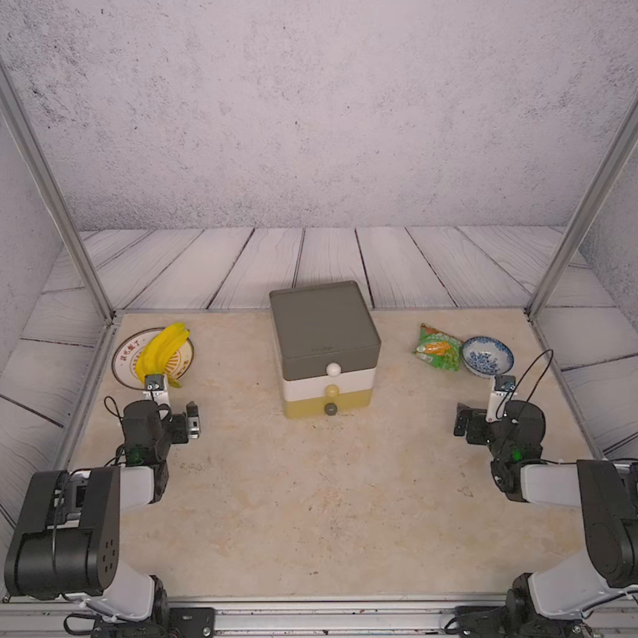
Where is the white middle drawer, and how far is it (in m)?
(350, 382), 0.945 m
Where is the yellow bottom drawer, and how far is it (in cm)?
(332, 405), 99.8 cm
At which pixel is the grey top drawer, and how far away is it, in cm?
(323, 330), 91.1 cm
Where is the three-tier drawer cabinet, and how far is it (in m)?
(327, 337), 0.896 m
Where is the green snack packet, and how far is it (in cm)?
(438, 349), 108.3 cm
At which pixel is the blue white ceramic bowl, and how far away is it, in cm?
(482, 355), 111.7 cm
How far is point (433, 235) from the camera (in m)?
1.10
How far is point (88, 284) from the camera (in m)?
1.17
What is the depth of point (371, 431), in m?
1.01
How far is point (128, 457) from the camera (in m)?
0.74
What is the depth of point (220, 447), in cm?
98.0
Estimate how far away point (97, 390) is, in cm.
109.7
